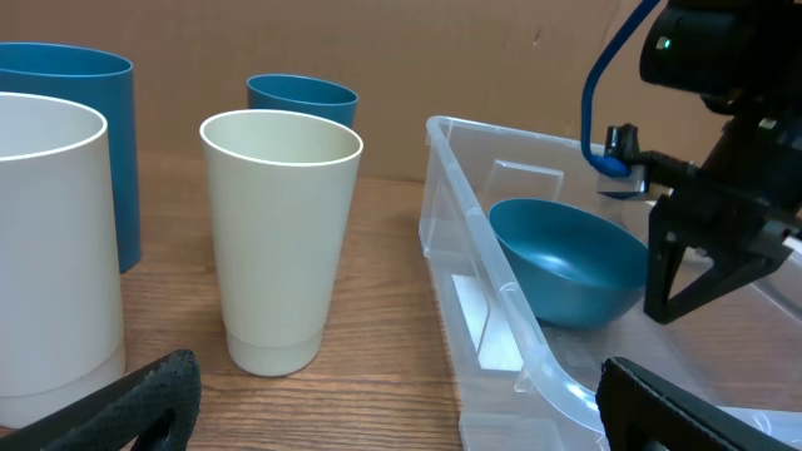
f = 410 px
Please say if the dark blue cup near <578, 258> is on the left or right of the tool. right
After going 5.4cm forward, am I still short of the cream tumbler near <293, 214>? yes
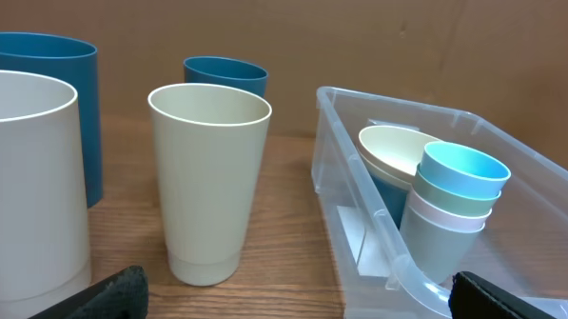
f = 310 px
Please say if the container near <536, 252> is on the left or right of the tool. right
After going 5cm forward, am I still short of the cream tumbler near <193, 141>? yes
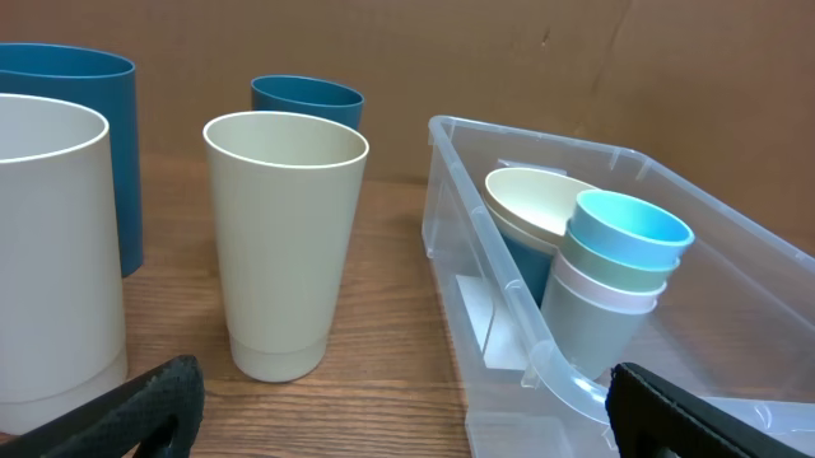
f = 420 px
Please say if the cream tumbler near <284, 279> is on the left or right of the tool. left
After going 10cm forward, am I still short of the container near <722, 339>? yes
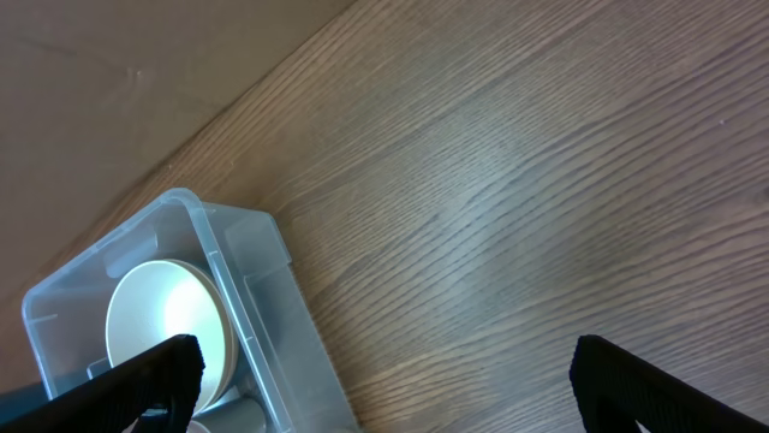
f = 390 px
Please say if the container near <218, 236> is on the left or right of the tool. left
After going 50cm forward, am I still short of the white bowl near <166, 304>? no
